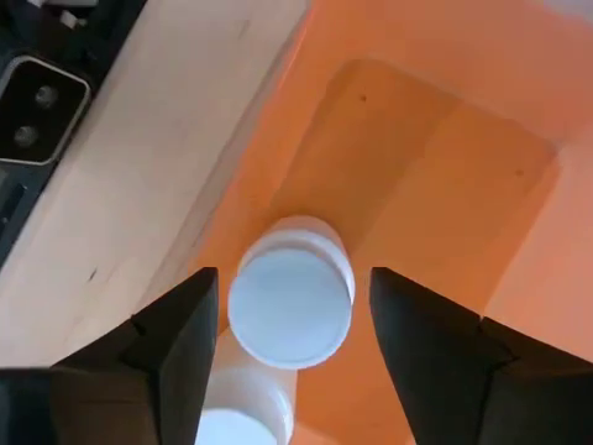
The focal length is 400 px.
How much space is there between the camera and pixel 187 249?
0.641 feet

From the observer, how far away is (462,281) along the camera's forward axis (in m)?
0.193

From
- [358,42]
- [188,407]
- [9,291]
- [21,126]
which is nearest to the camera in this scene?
[188,407]

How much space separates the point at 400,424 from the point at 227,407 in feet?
0.376

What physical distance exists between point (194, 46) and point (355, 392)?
0.184 metres

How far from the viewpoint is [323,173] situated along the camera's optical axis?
19.0 cm

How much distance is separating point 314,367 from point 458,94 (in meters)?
0.145

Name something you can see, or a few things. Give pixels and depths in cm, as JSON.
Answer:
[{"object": "upright pill bottle", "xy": [290, 304], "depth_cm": 10.8}]

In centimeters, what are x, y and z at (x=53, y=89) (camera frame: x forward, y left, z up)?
(14.7, 9.3, 5.1)

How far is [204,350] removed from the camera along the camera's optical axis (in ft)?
0.290

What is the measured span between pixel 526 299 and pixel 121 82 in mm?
217

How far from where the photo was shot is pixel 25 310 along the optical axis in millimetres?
204

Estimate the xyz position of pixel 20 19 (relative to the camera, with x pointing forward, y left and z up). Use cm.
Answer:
(13.1, 9.6, 7.1)

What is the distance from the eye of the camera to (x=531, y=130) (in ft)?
0.605

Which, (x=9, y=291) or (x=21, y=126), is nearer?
(x=21, y=126)

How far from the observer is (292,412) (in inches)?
5.83

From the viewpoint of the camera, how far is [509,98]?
0.183 metres

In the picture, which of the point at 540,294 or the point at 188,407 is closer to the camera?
the point at 188,407
